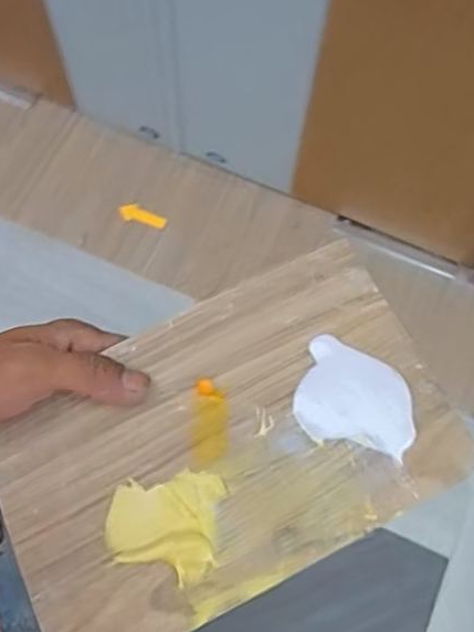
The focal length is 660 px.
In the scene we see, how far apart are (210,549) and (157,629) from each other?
0.045 metres

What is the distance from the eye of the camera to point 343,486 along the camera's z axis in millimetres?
356

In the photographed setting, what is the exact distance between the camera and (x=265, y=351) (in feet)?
1.251

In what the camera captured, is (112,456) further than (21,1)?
No

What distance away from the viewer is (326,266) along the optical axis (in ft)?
1.324

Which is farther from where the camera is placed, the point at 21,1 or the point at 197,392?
the point at 21,1

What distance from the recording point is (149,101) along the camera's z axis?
1815 millimetres

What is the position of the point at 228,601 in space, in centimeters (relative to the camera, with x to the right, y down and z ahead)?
(-0.5, 14.3, 33.5)

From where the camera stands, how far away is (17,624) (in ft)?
1.977

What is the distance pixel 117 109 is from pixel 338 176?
665mm

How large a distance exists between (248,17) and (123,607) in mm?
1490

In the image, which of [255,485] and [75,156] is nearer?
[255,485]

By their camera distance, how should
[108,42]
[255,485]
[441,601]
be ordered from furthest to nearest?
[108,42] → [441,601] → [255,485]

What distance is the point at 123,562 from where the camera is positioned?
343 millimetres

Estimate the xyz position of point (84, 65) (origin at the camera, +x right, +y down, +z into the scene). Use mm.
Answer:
(-426, -698, 1823)

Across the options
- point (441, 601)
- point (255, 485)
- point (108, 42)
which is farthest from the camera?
point (108, 42)

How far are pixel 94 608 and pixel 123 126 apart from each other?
171.0 cm

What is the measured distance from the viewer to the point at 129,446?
36.5 centimetres

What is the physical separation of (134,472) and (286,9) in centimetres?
141.0

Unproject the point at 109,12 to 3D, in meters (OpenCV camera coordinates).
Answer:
(-0.324, -0.773, 1.663)

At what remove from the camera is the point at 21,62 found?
192.4cm

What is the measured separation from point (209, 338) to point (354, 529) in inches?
5.13

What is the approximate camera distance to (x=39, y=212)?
6.123ft
